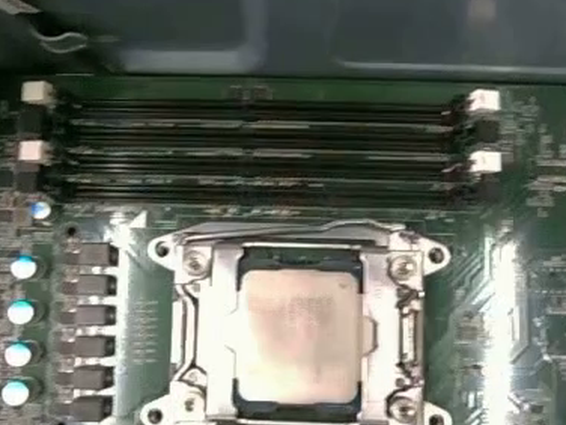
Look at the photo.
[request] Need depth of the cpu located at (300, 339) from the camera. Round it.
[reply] 19 centimeters
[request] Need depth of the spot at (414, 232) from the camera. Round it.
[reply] 21 centimeters
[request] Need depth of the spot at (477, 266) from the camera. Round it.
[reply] 21 centimeters
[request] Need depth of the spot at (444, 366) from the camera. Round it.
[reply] 20 centimeters
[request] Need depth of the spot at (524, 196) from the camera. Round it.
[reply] 21 centimeters
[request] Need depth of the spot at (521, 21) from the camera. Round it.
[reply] 18 centimeters
